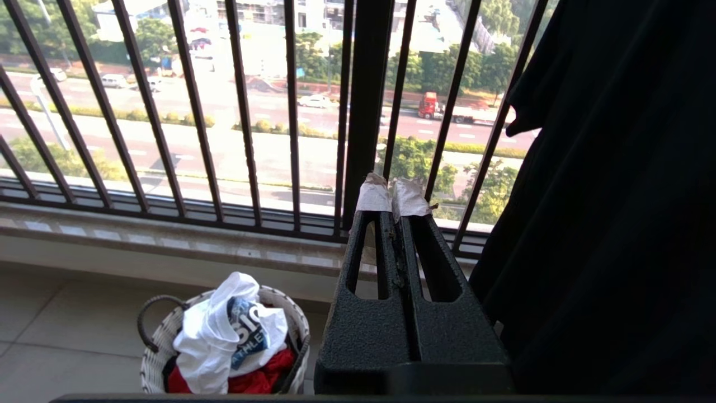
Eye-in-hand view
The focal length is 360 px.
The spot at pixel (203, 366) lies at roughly 74.8 cm from the camera.
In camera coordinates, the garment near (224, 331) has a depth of 78.8 cm.
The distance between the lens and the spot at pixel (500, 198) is 106.0 cm.
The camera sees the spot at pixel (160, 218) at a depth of 117.7 cm.
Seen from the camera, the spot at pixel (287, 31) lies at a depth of 79.2 cm.
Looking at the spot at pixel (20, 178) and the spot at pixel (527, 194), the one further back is the spot at pixel (20, 178).
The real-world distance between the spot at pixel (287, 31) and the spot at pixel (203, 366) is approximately 72.8 cm.
